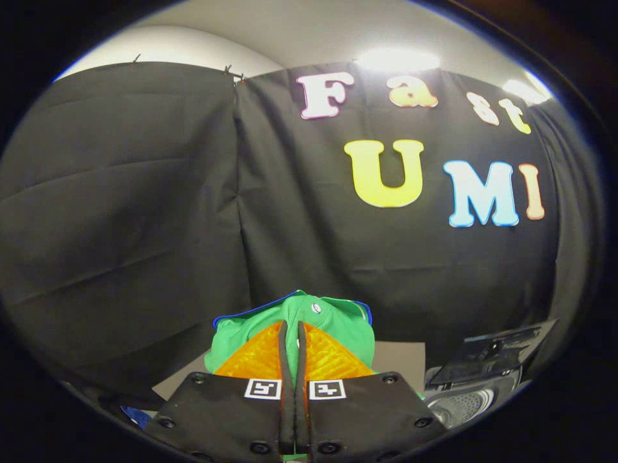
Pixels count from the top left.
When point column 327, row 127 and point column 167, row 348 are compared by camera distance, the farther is point column 327, row 127.
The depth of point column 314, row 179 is 80.9 centimetres.
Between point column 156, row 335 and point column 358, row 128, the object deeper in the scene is point column 358, row 128.
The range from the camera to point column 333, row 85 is 72.5 centimetres.
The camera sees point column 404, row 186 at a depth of 76.2 centimetres.
